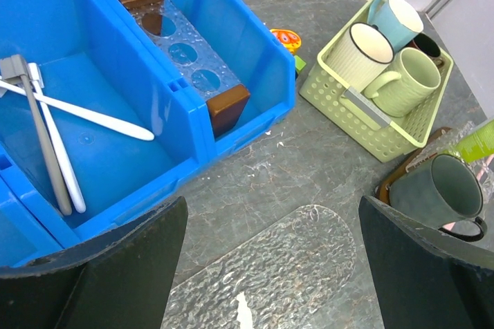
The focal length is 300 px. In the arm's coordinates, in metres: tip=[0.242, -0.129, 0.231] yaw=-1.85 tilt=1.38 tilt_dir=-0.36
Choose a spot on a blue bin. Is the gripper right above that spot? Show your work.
Blue bin: pixel (16, 241)
Going straight down, the gripper lands at: (200, 269)
Offset right in the picture ≈ -0.172 m
Offset up in the picture ≈ 0.014 m
Picture right, in the arm's axes = (cos(yaw), sin(yaw)) = (cos(-1.85), sin(-1.85)) = (-0.276, -0.961)
Picture up, in the arm's axes = (-sin(yaw), cos(yaw)) = (0.961, -0.276)
Move = offset right × picture right + offset up × picture up = -0.172 × (-0.276, -0.961) + 0.014 × (0.961, -0.276) = (0.061, 0.161) m
Goal = tip + move = (0.242, -0.129) + (0.061, 0.161) = (0.303, 0.032) m
Length of the move = √(0.061² + 0.161²) = 0.172 m
Lined up (within 0.02 m)? 0.172 ≥ 0.02, so no
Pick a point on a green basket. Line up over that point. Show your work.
Green basket: pixel (389, 136)
Going straight down, the gripper lands at: (200, 269)
Offset right in the picture ≈ 0.254 m
Offset up in the picture ≈ 0.199 m
Picture right, in the arm's axes = (cos(yaw), sin(yaw)) = (cos(-1.85), sin(-1.85)) = (-0.276, -0.961)
Picture up, in the arm's axes = (-sin(yaw), cos(yaw)) = (0.961, -0.276)
Move = offset right × picture right + offset up × picture up = 0.254 × (-0.276, -0.961) + 0.199 × (0.961, -0.276) = (0.121, -0.299) m
Goal = tip + move = (0.242, -0.129) + (0.121, -0.299) = (0.363, -0.428) m
Length of the move = √(0.121² + (-0.299)²) = 0.323 m
Lined up already (within 0.02 m)? 0.323 ≥ 0.02, so no
